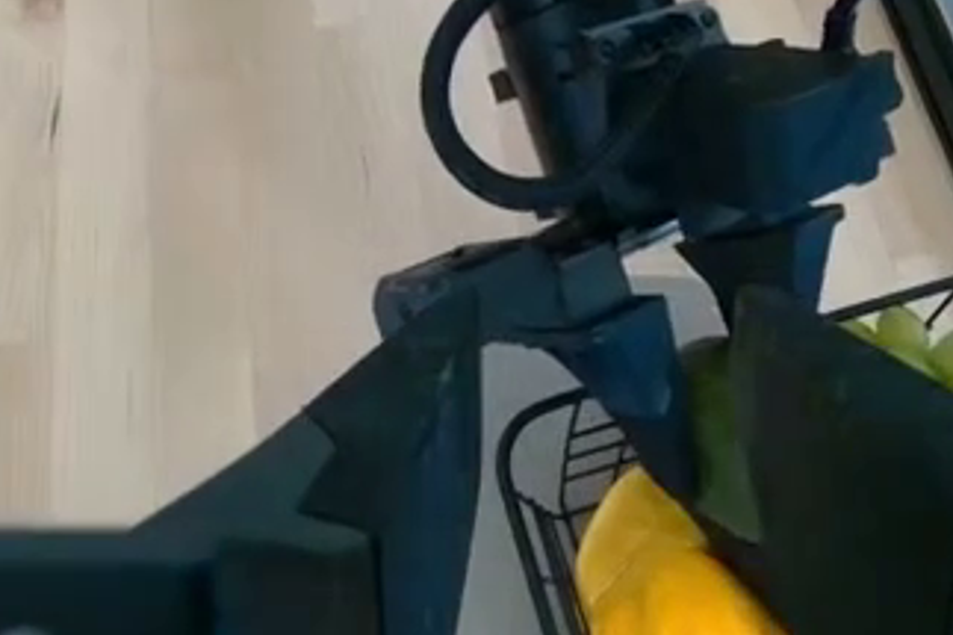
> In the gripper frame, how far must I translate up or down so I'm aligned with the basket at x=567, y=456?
down by 21.1 cm
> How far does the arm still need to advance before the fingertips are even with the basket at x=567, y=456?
approx. 26.7 cm
